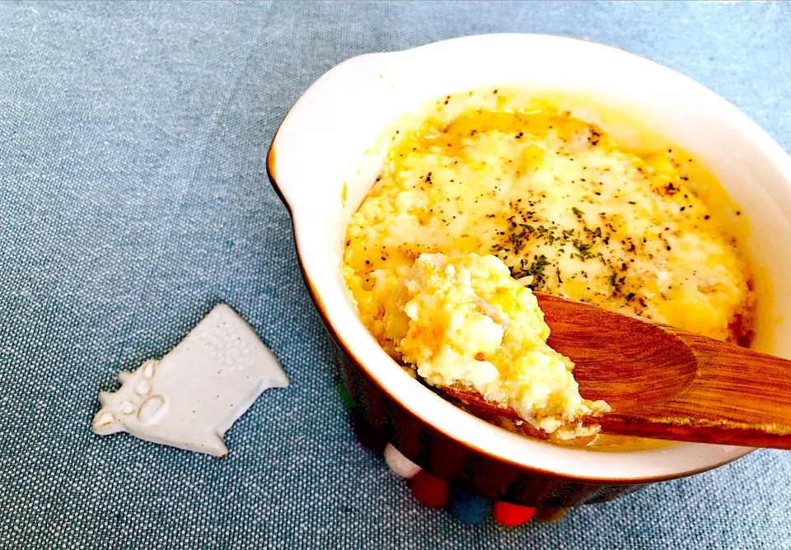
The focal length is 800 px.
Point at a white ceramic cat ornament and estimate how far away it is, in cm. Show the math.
Location: (194, 387)
Endpoints: (101, 435), (268, 349)
Span in pixels = √((268 - 101)² + (435 - 349)²) = 188 px
True span ≈ 4.9 cm
Depth = focal length · true span / span in pixels = 800 · 4.9 / 188 = 20.9 cm
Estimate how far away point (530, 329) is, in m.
0.16
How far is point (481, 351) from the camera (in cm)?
15.7
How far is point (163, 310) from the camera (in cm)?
22.3
